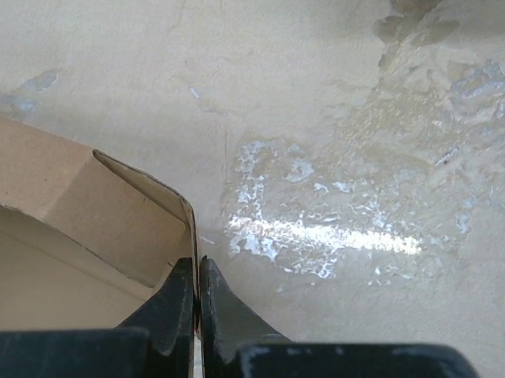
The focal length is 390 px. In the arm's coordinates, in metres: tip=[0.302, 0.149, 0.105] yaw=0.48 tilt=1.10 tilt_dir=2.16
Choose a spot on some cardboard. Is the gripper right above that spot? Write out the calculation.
Cardboard: at (32, 233)
Going straight down, the gripper lands at: (228, 279)
Gap right in the picture ≈ -0.131 m
Gap up in the picture ≈ 0.031 m
Picture right, in the arm's axes = (cos(yaw), sin(yaw)) = (cos(0.48), sin(0.48)) = (0.887, 0.462)
Picture up, in the arm's axes = (-sin(yaw), cos(yaw)) = (-0.462, 0.887)
Move = gap right * picture right + gap up * picture up = -0.131 * (0.887, 0.462) + 0.031 * (-0.462, 0.887) = (-0.131, -0.033) m
Target = tip + move = (0.302, 0.149) + (-0.131, -0.033) = (0.171, 0.116) m
Length of the move = sqrt((-0.131)^2 + (-0.033)^2) = 0.135 m
Lined up (within 0.02 m)? 0.135 >= 0.02, so no
